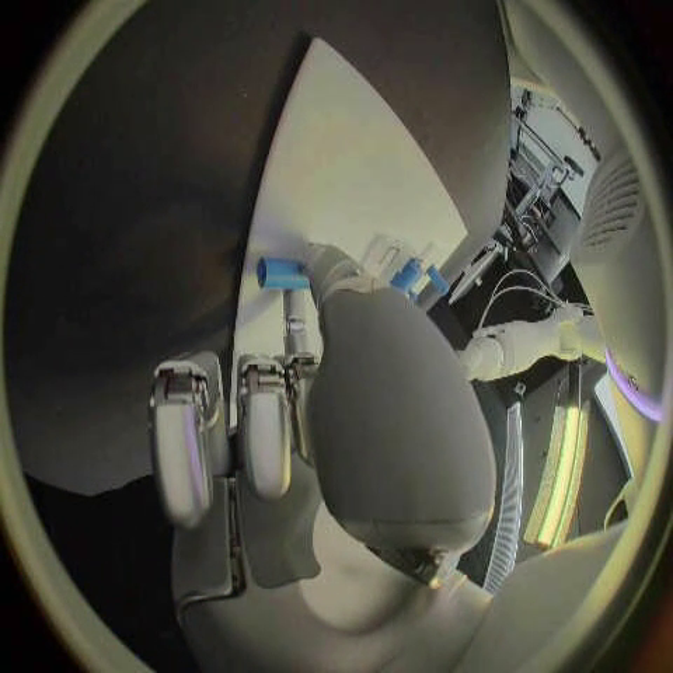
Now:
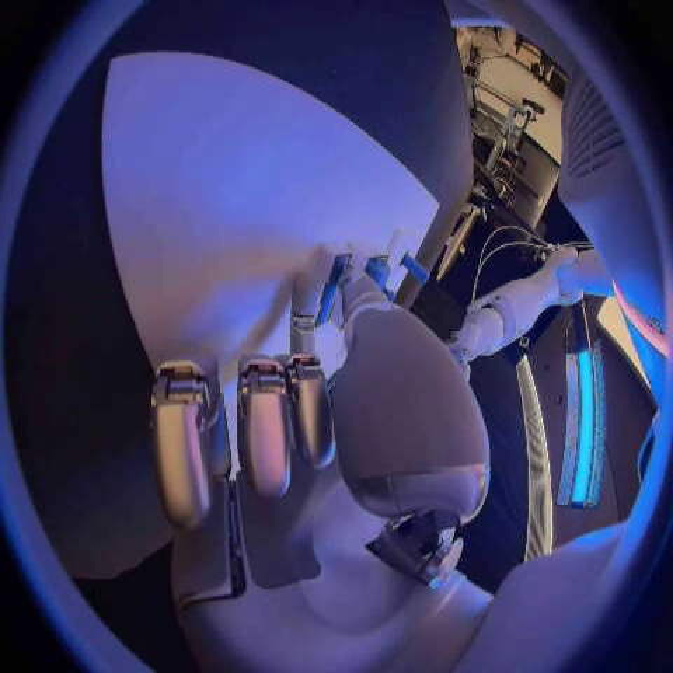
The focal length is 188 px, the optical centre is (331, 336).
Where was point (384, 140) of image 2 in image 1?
[440, 171]
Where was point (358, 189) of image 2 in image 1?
[414, 202]
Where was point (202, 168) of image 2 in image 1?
[335, 148]
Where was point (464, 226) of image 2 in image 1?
[485, 259]
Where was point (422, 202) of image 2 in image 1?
[454, 225]
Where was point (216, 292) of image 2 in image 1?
[308, 238]
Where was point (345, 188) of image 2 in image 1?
[407, 198]
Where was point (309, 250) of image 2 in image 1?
[371, 234]
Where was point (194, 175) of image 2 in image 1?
[329, 150]
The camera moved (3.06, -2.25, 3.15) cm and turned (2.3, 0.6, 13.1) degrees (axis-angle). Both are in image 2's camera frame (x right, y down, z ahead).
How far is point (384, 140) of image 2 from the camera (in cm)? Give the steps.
In image 1: (440, 171)
Lens distortion: too large to triangulate
Depth by eye ≈ 10.2 cm
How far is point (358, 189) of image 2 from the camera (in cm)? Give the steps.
In image 1: (414, 202)
Lens distortion: too large to triangulate
Depth by eye ≈ 11.5 cm
